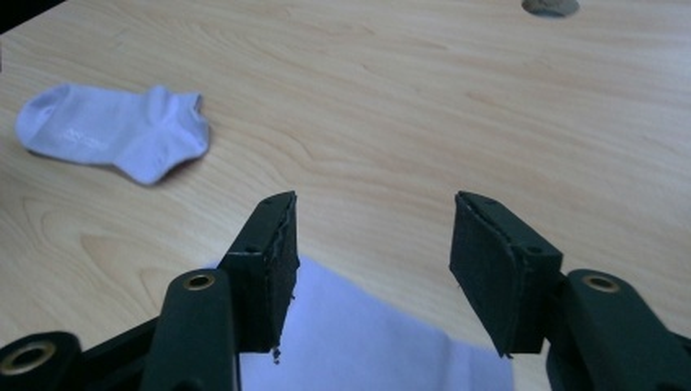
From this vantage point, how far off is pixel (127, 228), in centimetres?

22.5

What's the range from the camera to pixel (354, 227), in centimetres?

20.9

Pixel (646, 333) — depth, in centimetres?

5.4

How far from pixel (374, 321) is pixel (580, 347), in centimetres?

12.5

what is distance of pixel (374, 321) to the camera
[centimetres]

17.5

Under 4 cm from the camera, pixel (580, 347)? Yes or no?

No.

